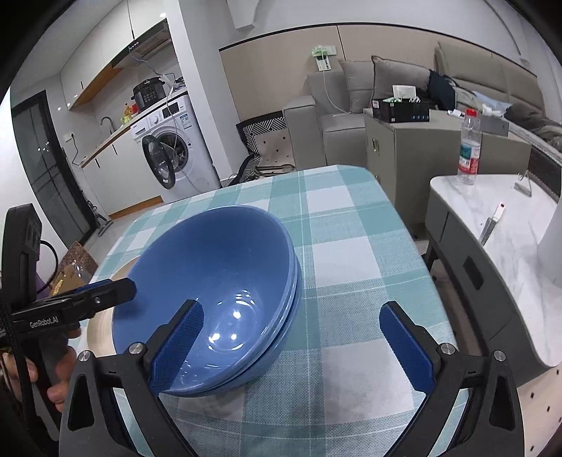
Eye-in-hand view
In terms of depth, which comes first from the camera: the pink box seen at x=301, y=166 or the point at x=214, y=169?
Pink box not found
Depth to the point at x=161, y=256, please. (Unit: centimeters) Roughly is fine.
About 20 cm
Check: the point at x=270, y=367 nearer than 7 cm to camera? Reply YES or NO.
NO
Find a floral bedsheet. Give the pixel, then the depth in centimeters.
No floral bedsheet in this image
